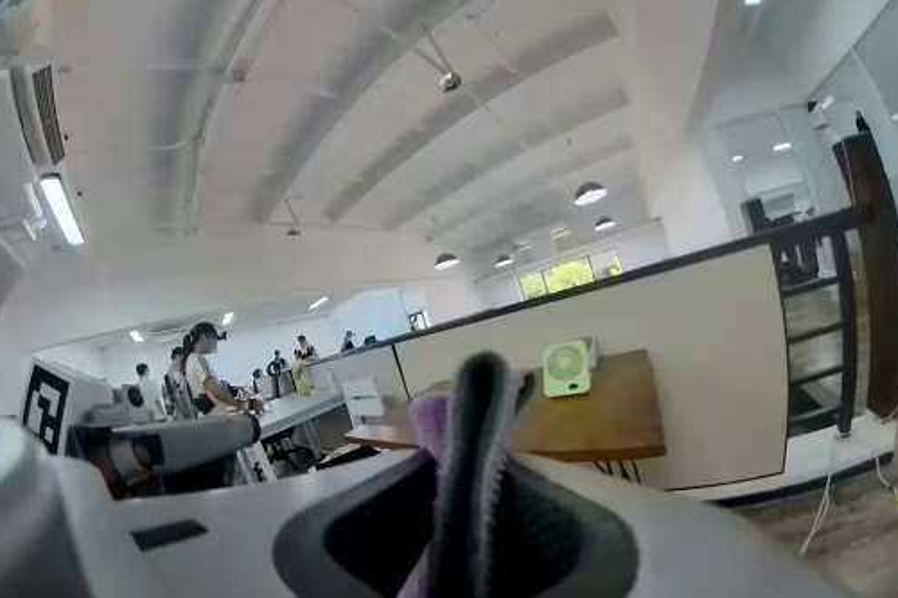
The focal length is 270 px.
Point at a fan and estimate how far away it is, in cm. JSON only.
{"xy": [564, 369], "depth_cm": 74.9}
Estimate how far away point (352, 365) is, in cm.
181.1
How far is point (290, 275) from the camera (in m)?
4.34
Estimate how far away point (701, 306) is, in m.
0.74
